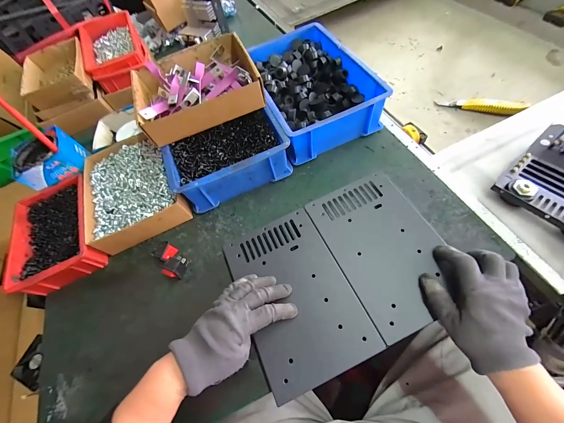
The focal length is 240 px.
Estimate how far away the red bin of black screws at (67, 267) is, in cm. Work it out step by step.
Endpoints: (54, 185), (54, 291)
Real size ≈ 19.4 cm
Size in the image = 291 - 185 = 106 px
Distance from the camera = focal length × real size / size in the image = 240 × 19.4 / 106 = 43.9 cm
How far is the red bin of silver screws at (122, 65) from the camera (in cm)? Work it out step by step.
Endpoints: (95, 17), (129, 86)
Real size ≈ 20.5 cm
Size in the image = √((129 - 95)² + (86 - 17)²) = 77 px
Distance from the camera = focal length × real size / size in the image = 240 × 20.5 / 77 = 63.9 cm
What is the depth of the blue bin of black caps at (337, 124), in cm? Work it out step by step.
Endpoints: (299, 27), (347, 142)
Real size ≈ 26.1 cm
Size in the image = √((347 - 299)² + (142 - 27)²) = 125 px
Distance from the camera = focal length × real size / size in the image = 240 × 26.1 / 125 = 50.1 cm
